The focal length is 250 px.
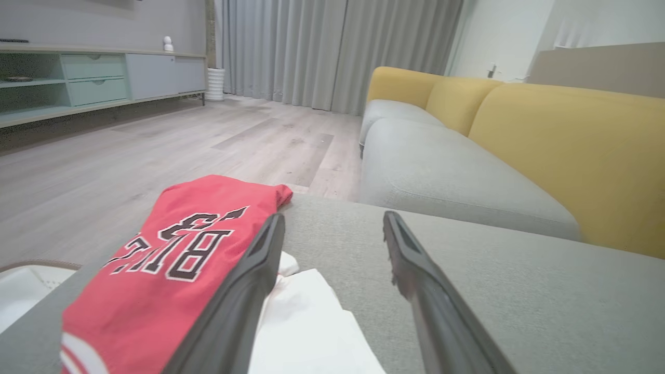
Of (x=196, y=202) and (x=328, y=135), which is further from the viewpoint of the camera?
(x=328, y=135)

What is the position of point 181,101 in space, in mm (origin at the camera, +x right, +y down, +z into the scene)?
(-1705, -1096, 2831)

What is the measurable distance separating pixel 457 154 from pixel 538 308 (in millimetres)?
783

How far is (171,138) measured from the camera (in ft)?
5.70

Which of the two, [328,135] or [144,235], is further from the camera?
[328,135]

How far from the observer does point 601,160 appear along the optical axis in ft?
2.25

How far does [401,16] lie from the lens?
10.500 feet

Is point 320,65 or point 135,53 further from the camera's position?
point 320,65

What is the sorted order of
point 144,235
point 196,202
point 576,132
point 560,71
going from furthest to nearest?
point 560,71, point 576,132, point 196,202, point 144,235

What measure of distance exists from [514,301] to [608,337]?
0.330 ft

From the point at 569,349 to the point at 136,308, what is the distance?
39.8 centimetres

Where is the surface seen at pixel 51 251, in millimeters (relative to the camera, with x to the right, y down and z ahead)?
(-870, 165, 739)

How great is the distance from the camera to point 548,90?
3.366 feet

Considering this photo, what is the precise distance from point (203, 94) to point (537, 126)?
9.906 ft

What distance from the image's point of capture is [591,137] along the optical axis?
2.406ft

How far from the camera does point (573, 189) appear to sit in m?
0.76

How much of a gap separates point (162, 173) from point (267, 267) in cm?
145.0

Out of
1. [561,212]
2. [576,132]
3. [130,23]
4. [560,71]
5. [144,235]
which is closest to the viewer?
[144,235]

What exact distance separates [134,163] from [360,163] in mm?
1358

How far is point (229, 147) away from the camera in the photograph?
5.652 feet

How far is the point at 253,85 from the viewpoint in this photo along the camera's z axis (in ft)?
12.29

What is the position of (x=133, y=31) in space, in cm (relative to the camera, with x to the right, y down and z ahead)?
(-175.1, -147.1, 213.4)

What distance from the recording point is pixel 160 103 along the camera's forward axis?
261.0 centimetres
